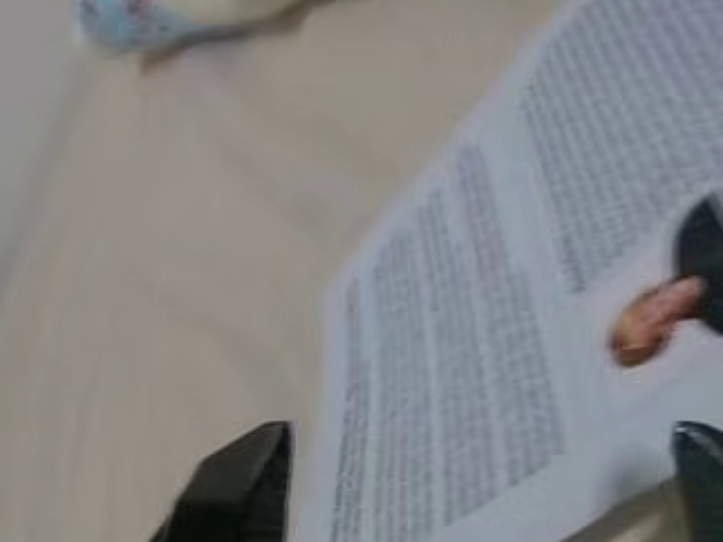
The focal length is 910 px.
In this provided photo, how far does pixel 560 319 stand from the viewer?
188 mm

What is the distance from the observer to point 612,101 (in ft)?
0.65

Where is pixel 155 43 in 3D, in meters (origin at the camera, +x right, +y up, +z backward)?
(-0.116, 0.128, -0.527)

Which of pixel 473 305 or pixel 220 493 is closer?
pixel 220 493

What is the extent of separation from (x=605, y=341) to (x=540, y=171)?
0.06 m

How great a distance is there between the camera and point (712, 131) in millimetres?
163

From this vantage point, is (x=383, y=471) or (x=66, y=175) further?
(x=66, y=175)

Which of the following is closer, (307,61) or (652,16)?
(652,16)

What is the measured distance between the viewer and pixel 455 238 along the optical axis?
0.24 metres

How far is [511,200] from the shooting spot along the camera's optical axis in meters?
0.22

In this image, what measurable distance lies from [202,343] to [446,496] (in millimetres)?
203

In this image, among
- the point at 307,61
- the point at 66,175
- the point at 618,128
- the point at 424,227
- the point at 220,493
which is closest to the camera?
the point at 220,493

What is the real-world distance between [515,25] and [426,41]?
50 millimetres

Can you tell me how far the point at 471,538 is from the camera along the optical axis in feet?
0.63

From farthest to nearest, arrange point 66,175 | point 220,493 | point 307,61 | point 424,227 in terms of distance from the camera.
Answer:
point 66,175
point 307,61
point 424,227
point 220,493

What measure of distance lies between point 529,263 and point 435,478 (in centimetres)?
5.5

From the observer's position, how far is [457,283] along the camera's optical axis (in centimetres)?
23.1

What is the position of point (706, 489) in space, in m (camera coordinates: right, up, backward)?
(0.039, -0.025, -0.099)

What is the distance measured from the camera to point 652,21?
0.639 ft

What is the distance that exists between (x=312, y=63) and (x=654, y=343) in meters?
0.25

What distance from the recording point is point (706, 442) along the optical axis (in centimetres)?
10.0

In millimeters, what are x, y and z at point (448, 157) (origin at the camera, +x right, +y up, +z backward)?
(25, 32, -258)

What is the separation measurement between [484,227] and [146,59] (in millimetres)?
521
